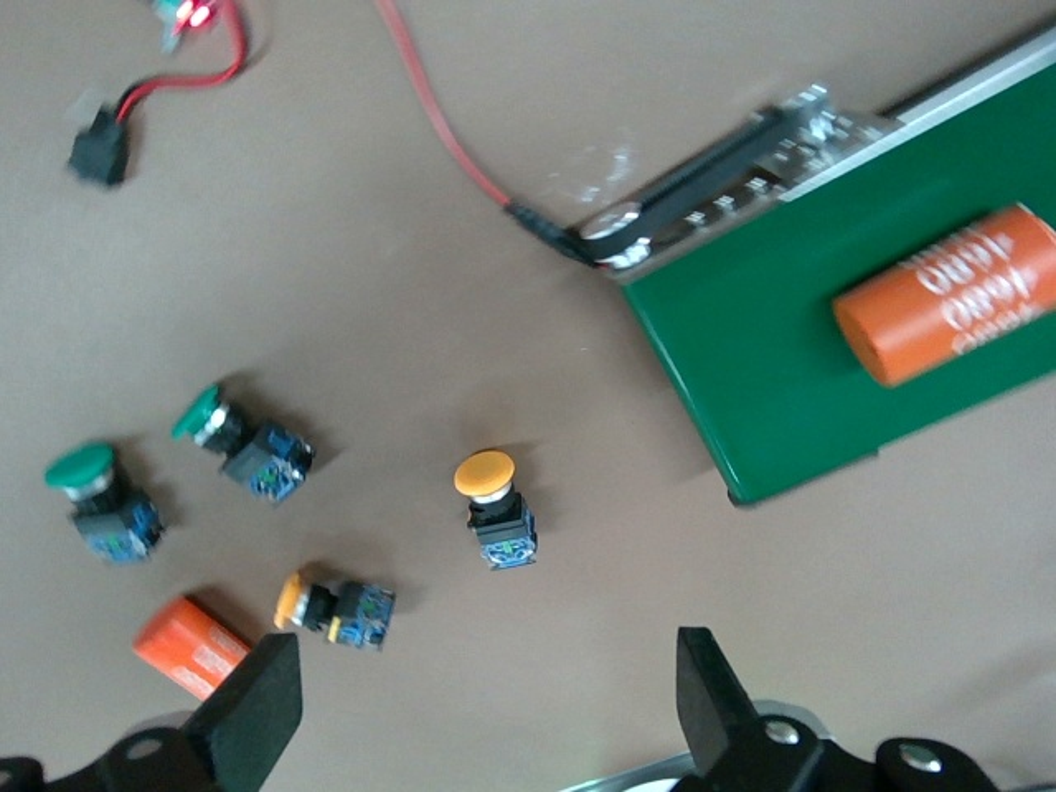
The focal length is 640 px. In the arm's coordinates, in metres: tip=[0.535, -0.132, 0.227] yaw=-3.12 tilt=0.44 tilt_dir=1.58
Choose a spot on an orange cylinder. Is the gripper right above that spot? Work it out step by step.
Orange cylinder: at (984, 281)
Going straight down, the gripper lands at: (515, 303)
Error right in the image ≈ 0.202 m
Error up in the image ≈ 0.042 m
Image right, in the arm's axes = (cos(yaw), sin(yaw)) = (cos(-3.12), sin(-3.12)) = (-1.000, -0.022)
Image up, in the arm's axes = (-sin(yaw), cos(yaw)) = (0.022, -1.000)
Move = error right × image right + error up × image up = 0.202 × (-1.000, -0.022) + 0.042 × (0.022, -1.000) = (-0.201, -0.046) m
Goal = tip + move = (0.535, -0.132) + (-0.201, -0.046) = (0.334, -0.178) m
Length of the move = √((-0.201)² + (-0.046)²) = 0.206 m
Lined up (within 0.02 m)? 0.206 ≥ 0.02, so no
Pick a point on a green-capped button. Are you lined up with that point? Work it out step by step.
Green-capped button: at (192, 421)
Going straight down, the gripper lands at: (515, 303)
Error right in the image ≈ -0.191 m
Error up in the image ≈ -0.058 m
Image right, in the arm's axes = (cos(yaw), sin(yaw)) = (cos(-3.12), sin(-3.12)) = (-1.000, -0.022)
Image up, in the arm's axes = (-sin(yaw), cos(yaw)) = (0.022, -1.000)
Move = error right × image right + error up × image up = -0.191 × (-1.000, -0.022) + (-0.058) × (0.022, -1.000) = (0.190, 0.062) m
Goal = tip + move = (0.535, -0.132) + (0.190, 0.062) = (0.725, -0.070) m
Length of the move = √(0.190² + 0.062²) = 0.200 m
Lined up (within 0.02 m)? 0.200 ≥ 0.02, so no
